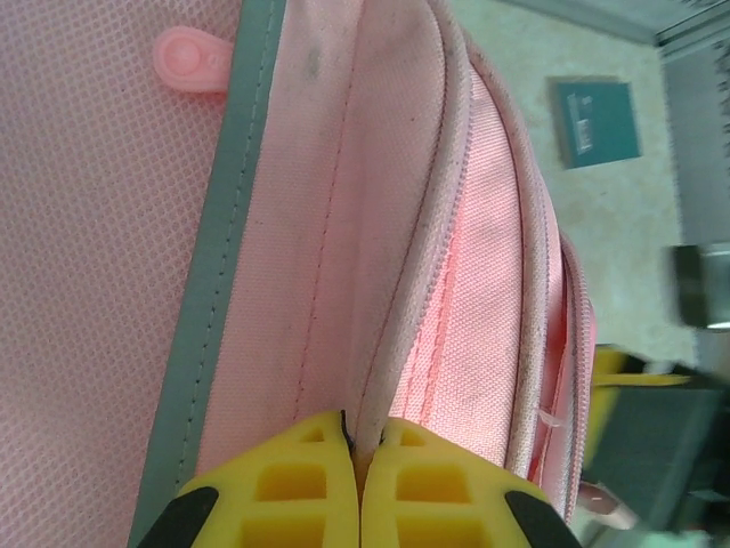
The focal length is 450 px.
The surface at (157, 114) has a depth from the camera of 10.3 centimetres.
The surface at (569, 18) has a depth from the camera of 51.4 centimetres.
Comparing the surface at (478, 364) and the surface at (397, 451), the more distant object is the surface at (478, 364).
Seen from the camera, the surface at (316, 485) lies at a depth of 7.1 centimetres.
